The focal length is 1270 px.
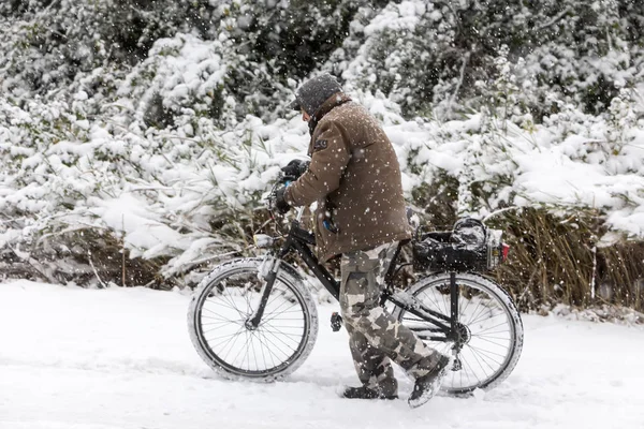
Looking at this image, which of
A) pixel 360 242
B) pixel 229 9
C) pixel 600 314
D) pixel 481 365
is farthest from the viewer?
pixel 229 9

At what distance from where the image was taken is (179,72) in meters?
17.1

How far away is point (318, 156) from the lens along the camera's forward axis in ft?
21.5

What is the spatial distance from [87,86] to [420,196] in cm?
1004

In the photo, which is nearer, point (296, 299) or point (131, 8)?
point (296, 299)

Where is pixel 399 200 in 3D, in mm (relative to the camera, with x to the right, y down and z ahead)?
(425, -79, 6941)

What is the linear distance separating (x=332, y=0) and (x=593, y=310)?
29.2 ft

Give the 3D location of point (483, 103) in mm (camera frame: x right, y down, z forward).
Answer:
(2114, -1454, 16641)

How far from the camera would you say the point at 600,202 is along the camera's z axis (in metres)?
9.29

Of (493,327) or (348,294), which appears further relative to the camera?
(493,327)

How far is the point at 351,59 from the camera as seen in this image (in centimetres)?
1800

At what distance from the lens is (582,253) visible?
9648 mm

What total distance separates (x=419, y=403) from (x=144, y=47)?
46.3 feet

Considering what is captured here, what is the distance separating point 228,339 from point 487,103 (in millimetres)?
8463

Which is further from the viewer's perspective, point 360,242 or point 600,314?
point 600,314

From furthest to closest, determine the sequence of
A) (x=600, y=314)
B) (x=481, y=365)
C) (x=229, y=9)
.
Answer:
(x=229, y=9) > (x=600, y=314) > (x=481, y=365)

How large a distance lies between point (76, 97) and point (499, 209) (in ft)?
19.1

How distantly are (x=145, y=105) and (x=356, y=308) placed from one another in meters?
11.0

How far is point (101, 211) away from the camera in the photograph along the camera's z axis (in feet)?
37.1

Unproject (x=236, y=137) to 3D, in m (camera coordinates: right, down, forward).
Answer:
(-0.86, -0.77, 12.83)

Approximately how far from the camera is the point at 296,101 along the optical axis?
705 cm

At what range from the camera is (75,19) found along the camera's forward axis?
19.5m

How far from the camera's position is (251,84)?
720 inches
